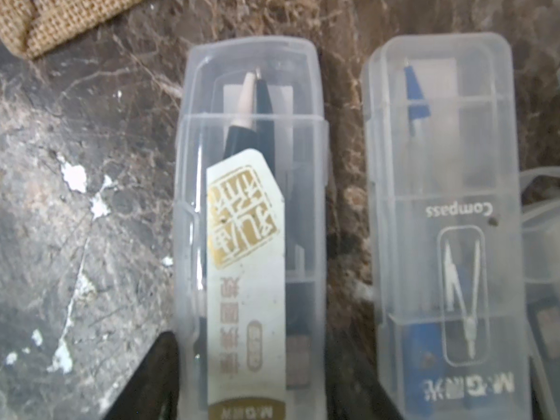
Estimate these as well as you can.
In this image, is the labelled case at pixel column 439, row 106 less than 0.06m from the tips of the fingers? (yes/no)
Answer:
no
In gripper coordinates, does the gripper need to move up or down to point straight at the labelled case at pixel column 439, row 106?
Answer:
up
